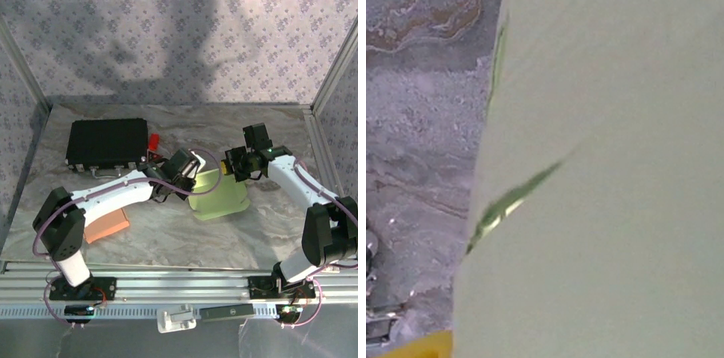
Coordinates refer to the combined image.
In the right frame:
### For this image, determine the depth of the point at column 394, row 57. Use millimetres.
247

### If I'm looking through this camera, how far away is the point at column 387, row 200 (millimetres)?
347

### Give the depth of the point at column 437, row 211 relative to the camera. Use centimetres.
32.5

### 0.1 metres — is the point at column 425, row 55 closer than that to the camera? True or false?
False

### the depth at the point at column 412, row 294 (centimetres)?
43.3

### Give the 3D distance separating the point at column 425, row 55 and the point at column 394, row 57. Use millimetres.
21

